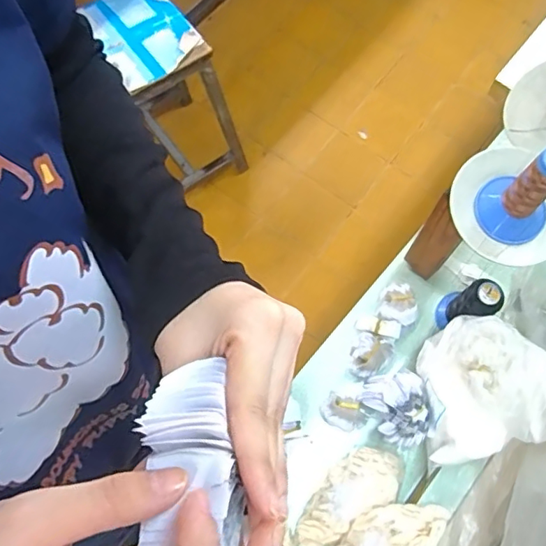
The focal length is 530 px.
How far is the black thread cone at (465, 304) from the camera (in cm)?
67.3
